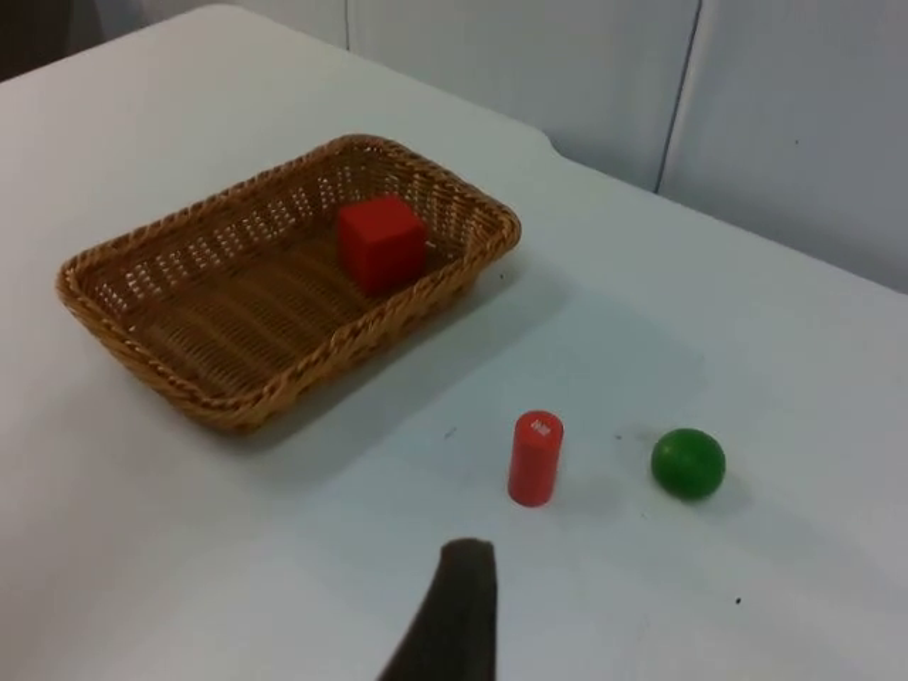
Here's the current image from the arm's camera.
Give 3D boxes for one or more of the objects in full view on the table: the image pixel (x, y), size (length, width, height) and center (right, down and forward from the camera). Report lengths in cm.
1. red cylinder: [538, 437], [2.8, 2.6, 6.2], [4.9, 7.7, 52.7] cm
2. green ball: [688, 464], [3.9, 3.3, 4.0], [14.4, 8.3, 54.1] cm

